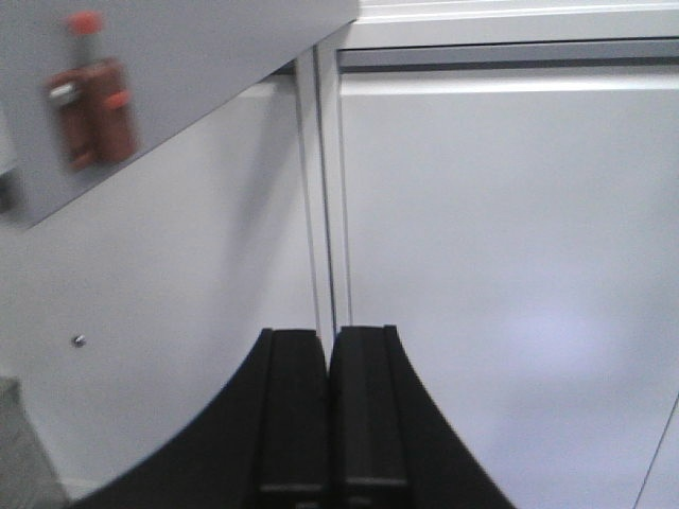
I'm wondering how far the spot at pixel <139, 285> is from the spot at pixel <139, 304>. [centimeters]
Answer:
3.7 centimeters
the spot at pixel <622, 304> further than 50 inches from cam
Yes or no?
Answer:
no
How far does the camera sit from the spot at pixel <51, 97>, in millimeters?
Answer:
202 millimeters
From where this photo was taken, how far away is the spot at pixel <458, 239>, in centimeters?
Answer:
62.4 centimeters
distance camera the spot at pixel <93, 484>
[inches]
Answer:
40.3 inches
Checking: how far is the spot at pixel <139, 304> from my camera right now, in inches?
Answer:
30.7 inches
